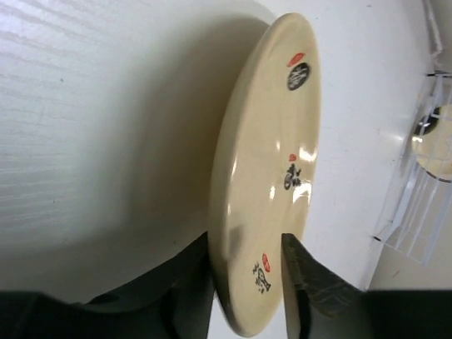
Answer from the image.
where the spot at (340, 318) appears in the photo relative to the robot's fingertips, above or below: below
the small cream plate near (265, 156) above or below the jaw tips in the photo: above
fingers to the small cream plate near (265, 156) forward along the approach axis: 42 millimeters
